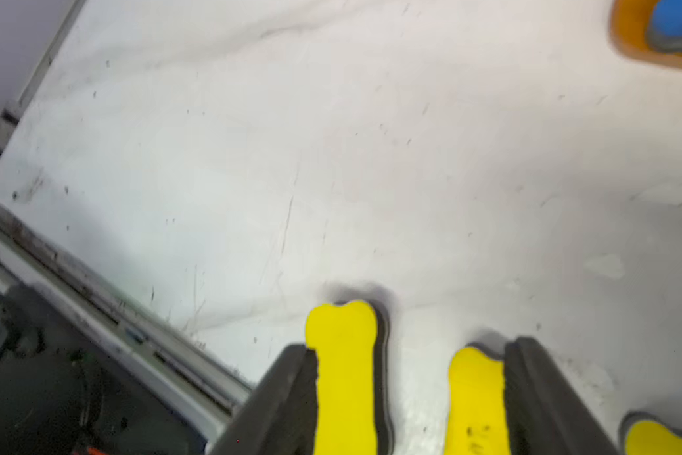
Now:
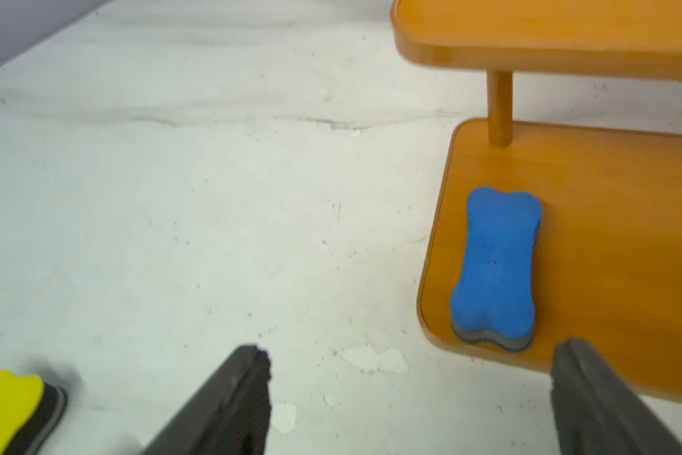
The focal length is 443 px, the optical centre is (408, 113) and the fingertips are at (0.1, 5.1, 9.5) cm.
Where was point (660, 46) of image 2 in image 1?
out of view
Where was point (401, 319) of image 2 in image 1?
out of view
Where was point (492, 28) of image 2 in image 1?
out of view
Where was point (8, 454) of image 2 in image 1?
[376, 367]
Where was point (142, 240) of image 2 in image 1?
[359, 152]
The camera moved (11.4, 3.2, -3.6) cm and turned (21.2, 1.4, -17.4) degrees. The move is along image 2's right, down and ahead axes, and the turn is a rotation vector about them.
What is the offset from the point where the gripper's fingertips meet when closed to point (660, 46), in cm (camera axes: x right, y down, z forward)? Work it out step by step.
Same point in image 1: out of view, so can't triangulate
Depth ≈ 12.1 cm
Right of the camera = (x - centre x) × depth / focal length = (660 - 408) × 12.1 / 443 = 6.9 cm
Down from the camera = (y - centre y) × depth / focal length = (46 - 113) × 12.1 / 443 = -1.8 cm
Offset = (right, down, depth) - fingertips = (6.9, -1.8, 12.1) - (0.1, 5.1, 9.5) = (6.8, -6.9, 2.6) cm
Would closing now pinch that exact spot? no
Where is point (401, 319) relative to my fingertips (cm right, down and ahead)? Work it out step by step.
Same point in image 1: out of view, so can't triangulate
Depth ≈ 22.7 cm
Right of the camera ≈ -0.4 cm
Down from the camera ≈ 9.9 cm
Offset = (right, down, depth) - fingertips = (-0.4, 9.9, 22.7) - (0.1, 5.1, 9.5) = (-0.5, 4.8, 13.2) cm
Would closing now pinch that exact spot? no
